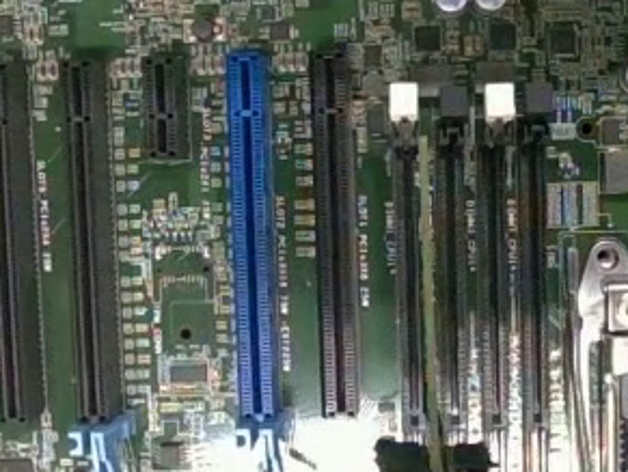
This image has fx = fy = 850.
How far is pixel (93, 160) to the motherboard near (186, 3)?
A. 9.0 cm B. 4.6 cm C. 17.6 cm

B.

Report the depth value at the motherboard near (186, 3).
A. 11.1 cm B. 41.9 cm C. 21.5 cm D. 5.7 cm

C.

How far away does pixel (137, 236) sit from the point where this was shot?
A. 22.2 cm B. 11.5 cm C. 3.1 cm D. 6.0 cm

A.

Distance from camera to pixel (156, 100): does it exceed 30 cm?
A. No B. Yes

A.

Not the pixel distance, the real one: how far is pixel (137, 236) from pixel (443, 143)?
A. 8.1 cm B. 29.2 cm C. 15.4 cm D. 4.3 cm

A.

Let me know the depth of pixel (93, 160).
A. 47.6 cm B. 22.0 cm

B.

